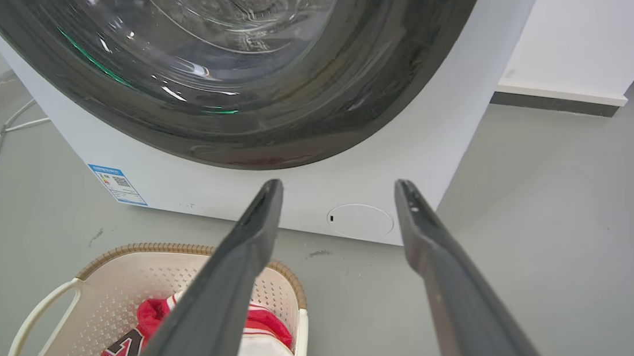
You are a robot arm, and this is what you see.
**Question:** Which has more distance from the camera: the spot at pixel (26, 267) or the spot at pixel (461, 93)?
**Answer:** spot at pixel (26, 267)

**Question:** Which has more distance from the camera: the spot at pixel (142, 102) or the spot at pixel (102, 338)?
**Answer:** spot at pixel (102, 338)

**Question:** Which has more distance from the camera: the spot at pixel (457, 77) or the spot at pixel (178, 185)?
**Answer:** spot at pixel (178, 185)

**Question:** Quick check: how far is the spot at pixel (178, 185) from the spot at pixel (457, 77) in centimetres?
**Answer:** 47.4

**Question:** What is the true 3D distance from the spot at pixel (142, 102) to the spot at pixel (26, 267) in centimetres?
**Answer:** 48.4

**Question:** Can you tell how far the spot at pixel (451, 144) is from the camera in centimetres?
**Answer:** 34.1

